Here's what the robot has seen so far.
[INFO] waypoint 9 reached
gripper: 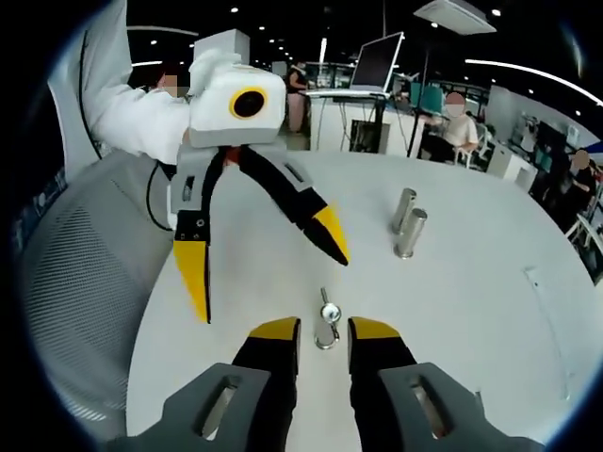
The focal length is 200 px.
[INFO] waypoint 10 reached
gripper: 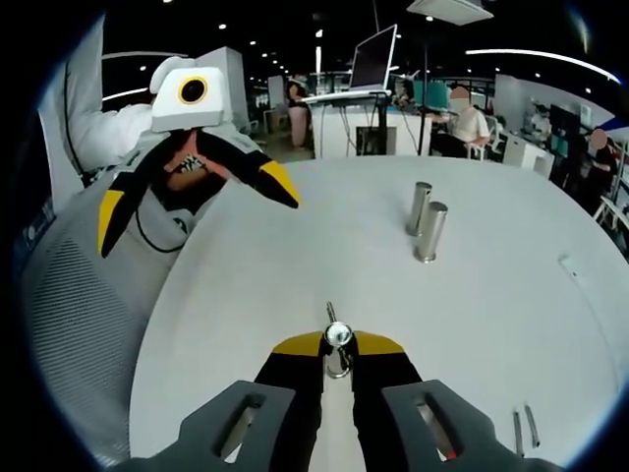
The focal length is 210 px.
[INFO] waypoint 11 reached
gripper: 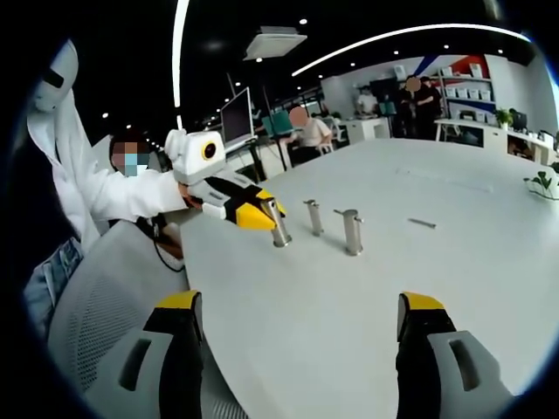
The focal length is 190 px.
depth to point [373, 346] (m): 0.128
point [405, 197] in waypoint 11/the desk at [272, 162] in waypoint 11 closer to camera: point [405, 197] in waypoint 11
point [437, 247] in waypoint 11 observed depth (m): 0.200
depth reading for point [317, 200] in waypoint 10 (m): 0.326
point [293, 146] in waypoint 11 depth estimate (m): 2.513
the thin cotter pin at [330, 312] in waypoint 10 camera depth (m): 0.165
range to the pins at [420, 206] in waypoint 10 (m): 0.220
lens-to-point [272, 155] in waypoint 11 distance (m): 2.193
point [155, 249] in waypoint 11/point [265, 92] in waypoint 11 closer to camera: point [155, 249] in waypoint 11
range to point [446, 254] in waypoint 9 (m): 0.235
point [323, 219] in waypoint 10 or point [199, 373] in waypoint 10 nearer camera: point [199, 373] in waypoint 10
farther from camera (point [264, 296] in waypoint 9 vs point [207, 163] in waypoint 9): point [264, 296] in waypoint 9
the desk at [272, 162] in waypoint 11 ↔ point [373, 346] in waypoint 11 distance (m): 2.243
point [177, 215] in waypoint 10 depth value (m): 0.692
